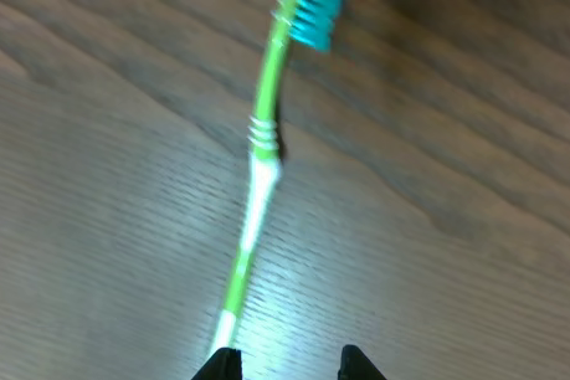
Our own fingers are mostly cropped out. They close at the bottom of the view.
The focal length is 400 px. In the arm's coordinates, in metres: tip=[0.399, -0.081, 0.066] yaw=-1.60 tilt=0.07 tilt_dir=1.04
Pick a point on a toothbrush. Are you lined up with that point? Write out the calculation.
Toothbrush: pixel (307, 25)
Going straight down, the gripper lands at: (288, 231)
Error right in the image ≈ 0.005 m
Error up in the image ≈ 0.075 m
Image right, in the arm's axes = (cos(yaw), sin(yaw)) = (cos(-1.60), sin(-1.60)) = (-0.029, -1.000)
Image up, in the arm's axes = (-sin(yaw), cos(yaw)) = (1.000, -0.029)
Move = error right × image right + error up × image up = 0.005 × (-0.029, -1.000) + 0.075 × (1.000, -0.029) = (0.075, -0.007) m
New position = tip + move = (0.399, -0.081) + (0.075, -0.007) = (0.474, -0.088) m
Length of the move = √(0.075² + (-0.007)²) = 0.075 m
Lined up (within 0.02 m)? 0.075 ≥ 0.02, so no
